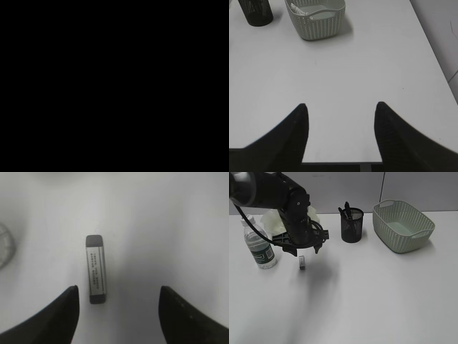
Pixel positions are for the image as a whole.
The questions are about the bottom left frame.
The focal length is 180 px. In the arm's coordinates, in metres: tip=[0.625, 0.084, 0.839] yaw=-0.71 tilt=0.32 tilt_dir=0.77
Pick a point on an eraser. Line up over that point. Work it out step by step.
Eraser: pixel (95, 269)
Going straight down, the gripper lands at: (115, 284)
Offset right in the picture ≈ -0.019 m
Offset up in the picture ≈ 0.016 m
Picture right, in the arm's axes = (cos(yaw), sin(yaw)) = (cos(-0.71), sin(-0.71)) = (0.758, -0.652)
Picture up, in the arm's axes = (-sin(yaw), cos(yaw)) = (0.652, 0.758)
Move = offset right * picture right + offset up * picture up = -0.019 * (0.758, -0.652) + 0.016 * (0.652, 0.758) = (-0.004, 0.025) m
Goal = tip + move = (0.625, 0.084) + (-0.004, 0.025) = (0.621, 0.109) m
Length of the move = sqrt((-0.004)^2 + 0.025^2) = 0.025 m
Lined up before moving (within 0.02 m)? 0.025 >= 0.02, so no
